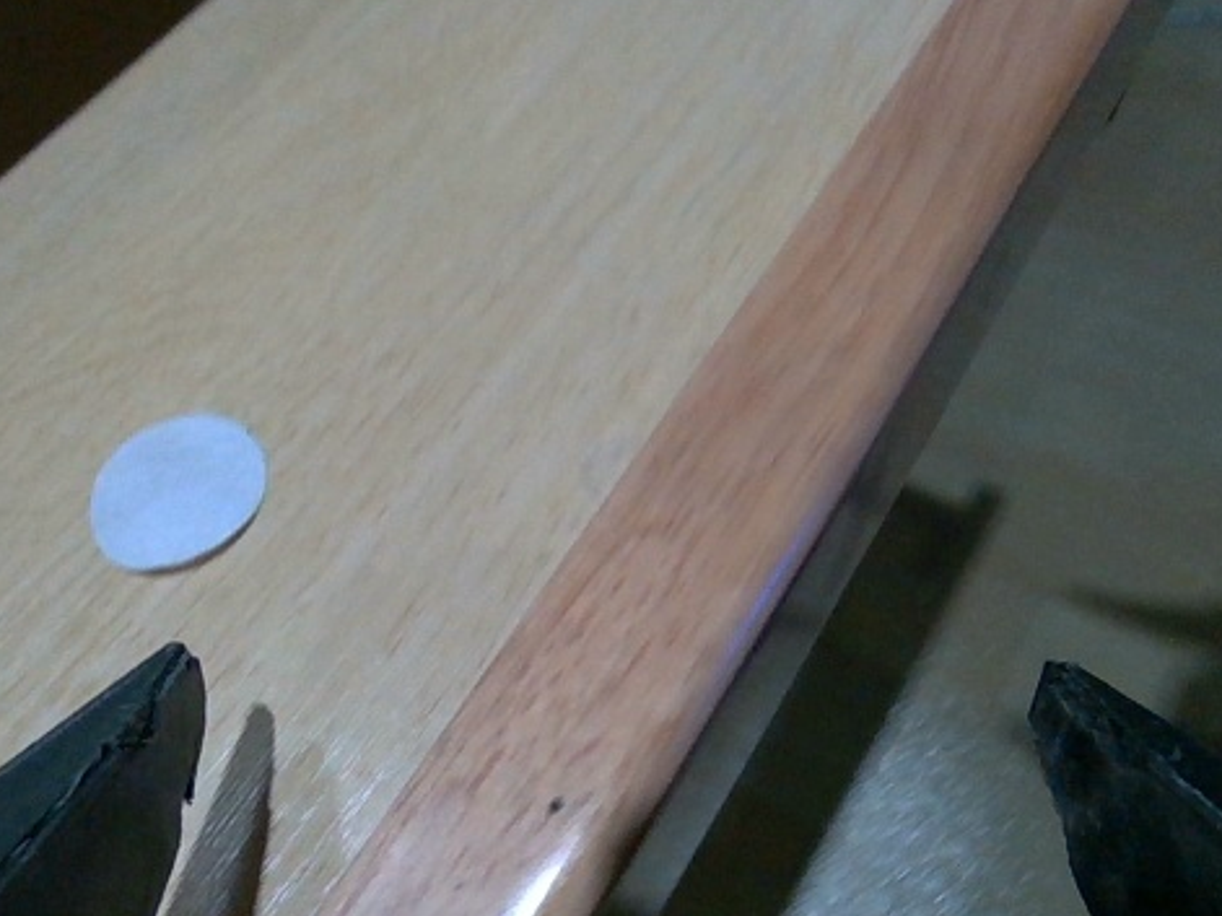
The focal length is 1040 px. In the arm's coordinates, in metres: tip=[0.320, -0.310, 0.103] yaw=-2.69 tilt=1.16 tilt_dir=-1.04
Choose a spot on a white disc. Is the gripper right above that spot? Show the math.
White disc: at (182, 491)
Going straight down, the gripper lands at: (616, 697)
Offset right in the image ~ -0.059 m
Offset up in the image ~ 0.039 m
Image right, in the arm's axes = (cos(yaw), sin(yaw)) = (cos(-2.69), sin(-2.69)) = (-0.900, -0.436)
Image up, in the arm's axes = (-sin(yaw), cos(yaw)) = (0.436, -0.900)
Move = offset right * image right + offset up * image up = -0.059 * (-0.900, -0.436) + 0.039 * (0.436, -0.900) = (0.070, -0.009) m
Target = tip + move = (0.320, -0.310) + (0.070, -0.009) = (0.390, -0.319) m
Distance to move = sqrt(0.070**2 + (-0.009)**2) = 0.071 m
Lined up (within 0.02 m)? 0.071 >= 0.02, so no
